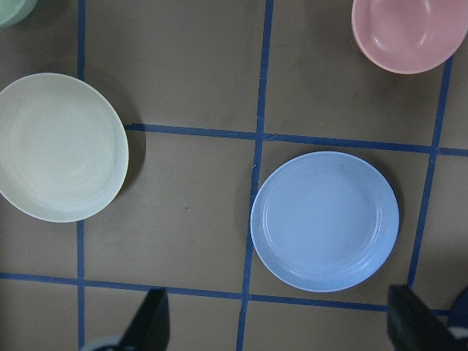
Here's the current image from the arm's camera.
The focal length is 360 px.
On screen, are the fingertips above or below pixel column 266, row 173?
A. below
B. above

A. below

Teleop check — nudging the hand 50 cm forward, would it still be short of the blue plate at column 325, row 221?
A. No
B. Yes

A. No

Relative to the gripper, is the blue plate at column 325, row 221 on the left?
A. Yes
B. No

B. No

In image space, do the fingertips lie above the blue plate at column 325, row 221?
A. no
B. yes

A. no

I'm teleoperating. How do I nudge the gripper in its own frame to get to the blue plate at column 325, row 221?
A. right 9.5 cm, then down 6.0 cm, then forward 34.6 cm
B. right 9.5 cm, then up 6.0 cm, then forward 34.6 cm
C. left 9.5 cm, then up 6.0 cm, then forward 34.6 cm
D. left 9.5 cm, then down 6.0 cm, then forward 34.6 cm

A. right 9.5 cm, then down 6.0 cm, then forward 34.6 cm

